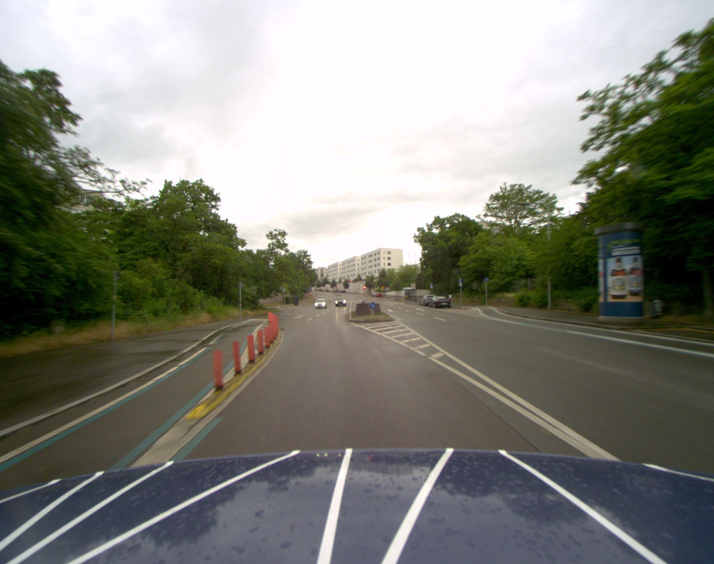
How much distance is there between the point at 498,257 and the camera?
3422 cm

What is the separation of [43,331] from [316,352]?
31.6 feet

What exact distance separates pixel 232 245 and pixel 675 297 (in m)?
35.1

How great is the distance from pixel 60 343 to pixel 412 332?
13.0 meters

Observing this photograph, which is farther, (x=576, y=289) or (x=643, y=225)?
(x=576, y=289)

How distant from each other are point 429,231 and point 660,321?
41.1m

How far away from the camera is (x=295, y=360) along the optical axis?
792 centimetres

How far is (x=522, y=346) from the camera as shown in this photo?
9.32m

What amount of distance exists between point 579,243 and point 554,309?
7.17 metres

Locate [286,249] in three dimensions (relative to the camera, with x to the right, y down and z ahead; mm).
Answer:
(-9180, -4064, 38579)

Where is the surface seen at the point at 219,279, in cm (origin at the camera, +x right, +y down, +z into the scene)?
(-1341, -19, 2873)

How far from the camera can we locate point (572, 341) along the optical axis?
988 centimetres

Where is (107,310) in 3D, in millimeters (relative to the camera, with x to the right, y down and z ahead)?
(-9561, 1119, 11132)

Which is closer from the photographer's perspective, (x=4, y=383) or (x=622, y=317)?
(x=4, y=383)

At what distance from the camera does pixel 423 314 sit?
80.2 ft

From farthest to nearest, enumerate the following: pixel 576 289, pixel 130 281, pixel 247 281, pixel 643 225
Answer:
pixel 247 281
pixel 576 289
pixel 130 281
pixel 643 225

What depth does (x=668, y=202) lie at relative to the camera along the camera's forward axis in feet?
39.0

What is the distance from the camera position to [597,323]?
13.9 metres

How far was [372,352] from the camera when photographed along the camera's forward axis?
8940 millimetres

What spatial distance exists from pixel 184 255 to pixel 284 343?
21.2 m

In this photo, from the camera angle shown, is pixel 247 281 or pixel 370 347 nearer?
pixel 370 347

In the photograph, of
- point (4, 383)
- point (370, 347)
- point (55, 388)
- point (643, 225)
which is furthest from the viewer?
point (643, 225)

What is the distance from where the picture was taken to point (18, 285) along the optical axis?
8.22 metres
